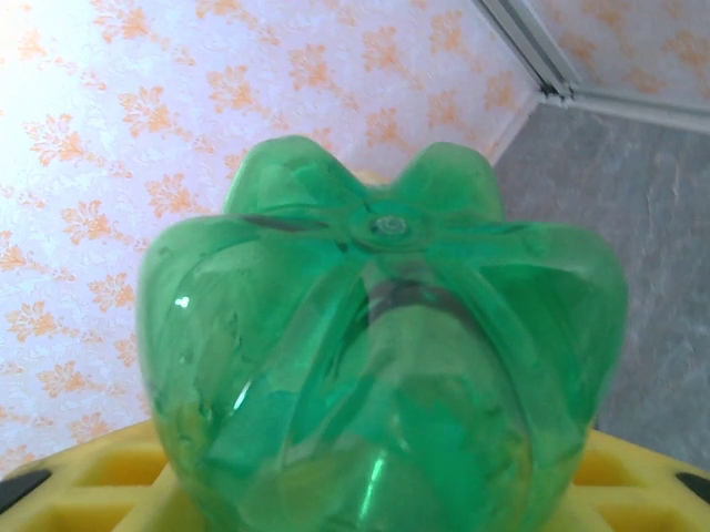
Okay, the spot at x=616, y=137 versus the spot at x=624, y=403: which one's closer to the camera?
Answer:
spot at x=624, y=403
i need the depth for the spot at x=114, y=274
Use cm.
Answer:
52.6
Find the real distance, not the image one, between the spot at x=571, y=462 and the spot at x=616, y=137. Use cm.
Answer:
53.2
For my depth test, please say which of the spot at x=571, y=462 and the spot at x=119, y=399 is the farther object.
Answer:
spot at x=119, y=399
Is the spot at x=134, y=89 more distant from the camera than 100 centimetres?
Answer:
no
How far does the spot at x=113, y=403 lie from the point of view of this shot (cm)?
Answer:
60.3
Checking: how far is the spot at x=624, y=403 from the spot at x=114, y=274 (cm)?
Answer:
56.6
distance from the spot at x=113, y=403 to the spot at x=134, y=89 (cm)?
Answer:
42.4
